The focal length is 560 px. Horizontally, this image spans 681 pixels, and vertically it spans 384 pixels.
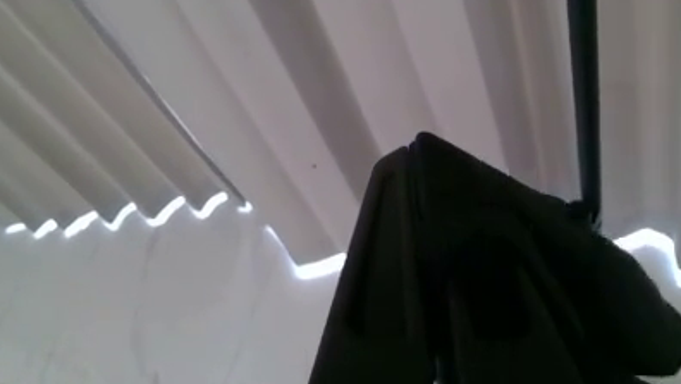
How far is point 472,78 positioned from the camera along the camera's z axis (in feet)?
3.162

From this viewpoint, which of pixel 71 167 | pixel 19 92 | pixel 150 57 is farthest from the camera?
pixel 71 167

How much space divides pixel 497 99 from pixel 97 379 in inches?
50.33

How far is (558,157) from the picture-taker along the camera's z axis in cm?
117.1

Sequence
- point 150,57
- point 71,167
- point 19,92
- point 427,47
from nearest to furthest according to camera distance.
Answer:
point 427,47
point 150,57
point 19,92
point 71,167

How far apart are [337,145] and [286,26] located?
0.296 m

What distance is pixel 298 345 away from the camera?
1.401 m

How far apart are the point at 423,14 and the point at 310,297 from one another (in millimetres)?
822

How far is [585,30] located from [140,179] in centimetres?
151.7

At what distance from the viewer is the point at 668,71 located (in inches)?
35.83

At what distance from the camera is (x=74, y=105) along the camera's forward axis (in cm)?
140.9

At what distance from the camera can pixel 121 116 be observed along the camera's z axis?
1.409m

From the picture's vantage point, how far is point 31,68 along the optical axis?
1.322 metres

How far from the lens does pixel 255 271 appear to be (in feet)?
5.135

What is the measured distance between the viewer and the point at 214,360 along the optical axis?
1460 millimetres

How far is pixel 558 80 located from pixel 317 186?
572mm

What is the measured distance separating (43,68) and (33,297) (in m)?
0.847

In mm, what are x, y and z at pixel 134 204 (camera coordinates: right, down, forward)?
(-632, 35, 1771)

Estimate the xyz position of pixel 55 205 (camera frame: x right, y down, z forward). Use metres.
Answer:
(-0.930, 0.043, 1.886)

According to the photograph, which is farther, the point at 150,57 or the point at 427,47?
the point at 150,57

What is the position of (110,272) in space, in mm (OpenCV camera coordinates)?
(-700, 246, 1762)

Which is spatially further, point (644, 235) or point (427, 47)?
point (644, 235)

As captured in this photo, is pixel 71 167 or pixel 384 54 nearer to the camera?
pixel 384 54
